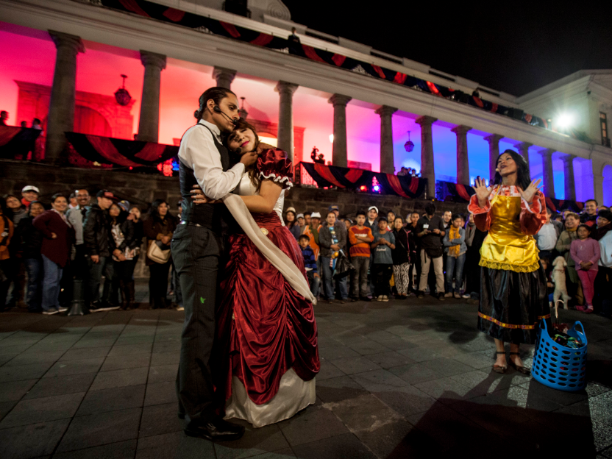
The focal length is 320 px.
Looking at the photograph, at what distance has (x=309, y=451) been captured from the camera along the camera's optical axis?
1777 millimetres

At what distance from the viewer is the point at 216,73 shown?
548 inches

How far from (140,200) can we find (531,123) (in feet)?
80.9

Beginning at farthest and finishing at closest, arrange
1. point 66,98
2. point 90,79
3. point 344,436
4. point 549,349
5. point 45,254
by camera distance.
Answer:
1. point 90,79
2. point 66,98
3. point 45,254
4. point 549,349
5. point 344,436

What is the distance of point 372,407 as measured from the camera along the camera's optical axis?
2.26 m

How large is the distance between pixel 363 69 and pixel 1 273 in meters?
16.5

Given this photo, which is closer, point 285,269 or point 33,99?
point 285,269

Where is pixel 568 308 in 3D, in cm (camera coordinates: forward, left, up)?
(606, -521, -157)

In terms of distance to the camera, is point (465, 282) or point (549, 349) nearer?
point (549, 349)

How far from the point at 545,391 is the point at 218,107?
3.28 m

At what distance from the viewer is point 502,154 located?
3.15 meters

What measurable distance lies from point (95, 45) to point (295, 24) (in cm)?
1061

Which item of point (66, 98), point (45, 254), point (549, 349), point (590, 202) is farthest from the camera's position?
point (66, 98)

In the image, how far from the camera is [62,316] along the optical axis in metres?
5.29

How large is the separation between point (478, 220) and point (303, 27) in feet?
64.4

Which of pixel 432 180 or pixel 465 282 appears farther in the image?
pixel 432 180

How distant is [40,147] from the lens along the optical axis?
39.2 feet

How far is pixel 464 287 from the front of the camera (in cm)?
790

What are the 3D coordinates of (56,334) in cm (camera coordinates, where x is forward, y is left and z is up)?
(426, 307, -130)

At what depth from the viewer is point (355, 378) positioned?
9.02 feet

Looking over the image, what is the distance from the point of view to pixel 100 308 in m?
5.80

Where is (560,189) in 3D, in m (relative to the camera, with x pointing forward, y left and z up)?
(29.11, -24.33, 3.83)

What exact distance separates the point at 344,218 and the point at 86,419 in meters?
10.9
